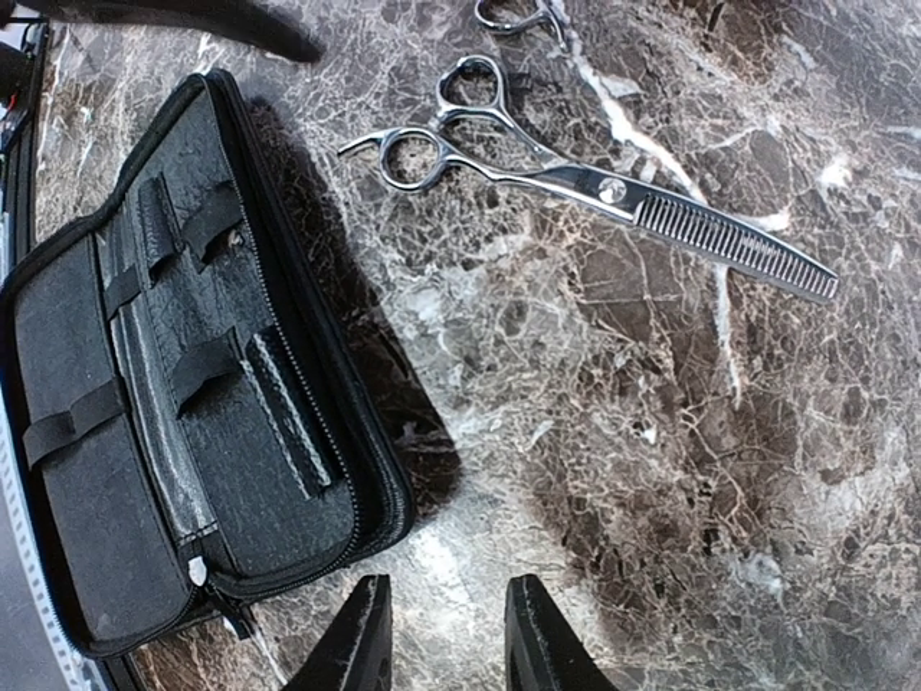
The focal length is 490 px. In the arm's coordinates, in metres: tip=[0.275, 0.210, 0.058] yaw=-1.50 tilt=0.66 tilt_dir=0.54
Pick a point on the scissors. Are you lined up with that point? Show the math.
Scissors: at (669, 216)
Going straight down, the gripper lands at: (503, 540)
Offset right in the picture ≈ 0.053 m
Offset up in the picture ≈ 0.093 m
Picture right, in the arm's axes = (cos(yaw), sin(yaw)) = (cos(-1.50), sin(-1.50)) = (0.071, -0.997)
Picture up, in the arm's axes = (-sin(yaw), cos(yaw)) = (0.997, 0.071)
Move = offset right × picture right + offset up × picture up = 0.053 × (0.071, -0.997) + 0.093 × (0.997, 0.071) = (0.096, -0.046) m
Target = tip + move = (0.275, 0.210) + (0.096, -0.046) = (0.371, 0.164) m
Length of the move = √(0.096² + (-0.046)²) = 0.106 m
Lined up (within 0.02 m)? 0.106 ≥ 0.02, so no
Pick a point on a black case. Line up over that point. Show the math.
Black case: at (209, 467)
Going straight down, the gripper lands at: (503, 540)
Offset right in the picture ≈ -0.113 m
Offset up in the picture ≈ 0.016 m
Picture right, in the arm's axes = (cos(yaw), sin(yaw)) = (cos(-1.50), sin(-1.50)) = (0.071, -0.997)
Picture up, in the arm's axes = (-sin(yaw), cos(yaw)) = (0.997, 0.071)
Move = offset right × picture right + offset up × picture up = -0.113 × (0.071, -0.997) + 0.016 × (0.997, 0.071) = (0.008, 0.114) m
Target = tip + move = (0.275, 0.210) + (0.008, 0.114) = (0.283, 0.324) m
Length of the move = √(0.008² + 0.114²) = 0.114 m
Lined up already (within 0.02 m)? 0.114 ≥ 0.02, so no
